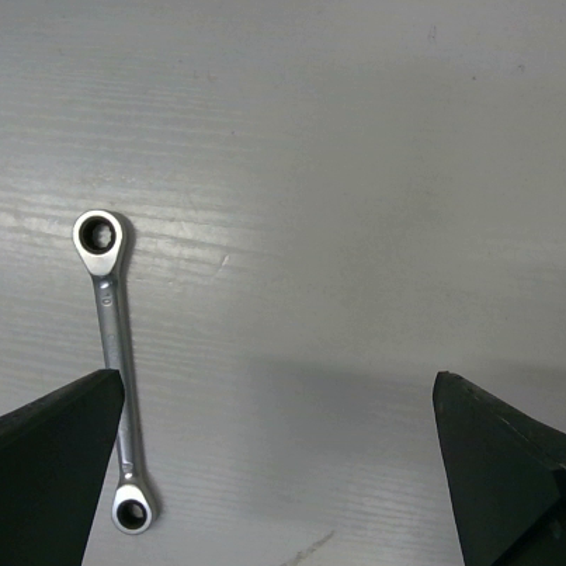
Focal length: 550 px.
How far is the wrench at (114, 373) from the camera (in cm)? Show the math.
Real span ≈ 13.7 cm
Edge pixels: (98, 211), (131, 534)
Span in the image = √((131 - 98)² + (534 - 211)²) = 325 px
Depth = focal length · real span / span in the image = 550 · 13.7 / 325 = 23.2 cm
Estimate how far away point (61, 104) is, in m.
0.229
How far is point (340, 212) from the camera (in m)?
0.222
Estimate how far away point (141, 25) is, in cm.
22.4
